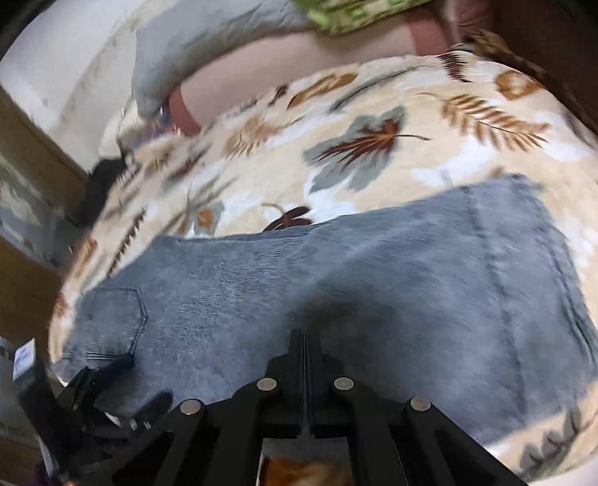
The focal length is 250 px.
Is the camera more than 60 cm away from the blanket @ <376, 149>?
no

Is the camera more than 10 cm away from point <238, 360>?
yes

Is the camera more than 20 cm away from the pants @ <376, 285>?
no

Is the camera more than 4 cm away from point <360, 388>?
yes

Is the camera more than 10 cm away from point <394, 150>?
yes

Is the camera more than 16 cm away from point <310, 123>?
yes

